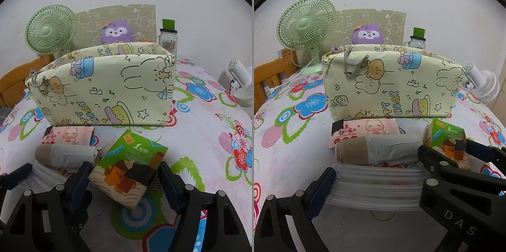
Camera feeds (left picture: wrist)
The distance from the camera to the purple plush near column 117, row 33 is 38 centimetres.
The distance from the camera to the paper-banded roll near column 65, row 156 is 12 centimetres.
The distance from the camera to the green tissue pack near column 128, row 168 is 10 centimetres.
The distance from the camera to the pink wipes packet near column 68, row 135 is 16 centimetres.
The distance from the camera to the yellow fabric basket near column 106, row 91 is 13 centimetres.
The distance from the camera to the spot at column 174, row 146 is 14 centimetres.
